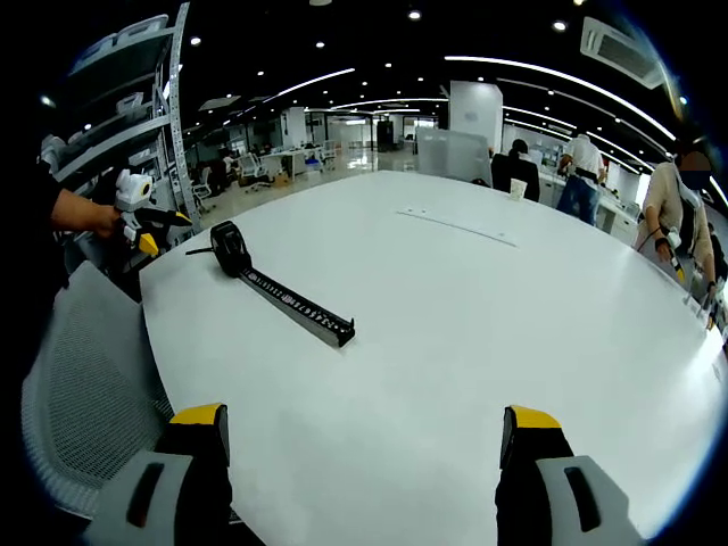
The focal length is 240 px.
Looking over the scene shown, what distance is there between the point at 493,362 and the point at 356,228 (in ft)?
1.196

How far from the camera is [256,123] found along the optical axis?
4658 millimetres

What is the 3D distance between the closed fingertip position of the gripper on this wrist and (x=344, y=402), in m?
0.086

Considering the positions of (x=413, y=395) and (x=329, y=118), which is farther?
(x=329, y=118)

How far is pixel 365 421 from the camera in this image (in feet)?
0.596

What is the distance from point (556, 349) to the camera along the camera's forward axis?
21.7 cm

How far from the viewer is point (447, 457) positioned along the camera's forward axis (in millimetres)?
149

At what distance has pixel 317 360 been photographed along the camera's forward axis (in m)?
0.235

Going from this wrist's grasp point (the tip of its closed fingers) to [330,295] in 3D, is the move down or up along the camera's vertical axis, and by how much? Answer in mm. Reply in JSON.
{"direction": "up", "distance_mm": 52}

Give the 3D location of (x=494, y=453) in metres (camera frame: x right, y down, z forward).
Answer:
(0.105, 0.138, 0.145)

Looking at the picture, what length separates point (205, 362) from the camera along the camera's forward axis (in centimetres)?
22.6

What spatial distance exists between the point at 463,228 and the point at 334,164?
458.9 cm

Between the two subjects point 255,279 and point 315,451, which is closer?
point 315,451

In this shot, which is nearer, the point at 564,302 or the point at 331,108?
the point at 564,302

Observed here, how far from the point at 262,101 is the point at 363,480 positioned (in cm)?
658.7

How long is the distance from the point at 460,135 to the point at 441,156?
15.8 centimetres

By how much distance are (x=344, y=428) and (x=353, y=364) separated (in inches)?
2.66

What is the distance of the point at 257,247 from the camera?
443mm

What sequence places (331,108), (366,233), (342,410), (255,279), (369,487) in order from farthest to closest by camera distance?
(331,108)
(366,233)
(255,279)
(342,410)
(369,487)

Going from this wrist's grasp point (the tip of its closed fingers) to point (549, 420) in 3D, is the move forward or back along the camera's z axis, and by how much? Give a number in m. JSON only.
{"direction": "back", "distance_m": 0.051}

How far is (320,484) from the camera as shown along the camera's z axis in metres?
0.137

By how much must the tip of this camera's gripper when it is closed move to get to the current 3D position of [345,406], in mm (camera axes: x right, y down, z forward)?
(-24, 43, 68)

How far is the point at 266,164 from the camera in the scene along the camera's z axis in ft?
12.521

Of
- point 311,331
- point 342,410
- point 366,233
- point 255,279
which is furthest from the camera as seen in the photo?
point 366,233

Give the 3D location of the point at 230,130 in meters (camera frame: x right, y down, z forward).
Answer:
(-3.527, -4.043, 4.420)

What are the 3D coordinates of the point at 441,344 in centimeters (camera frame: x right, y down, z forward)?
(7.9, 6.0, 24.5)

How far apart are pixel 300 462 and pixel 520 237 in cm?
55.5
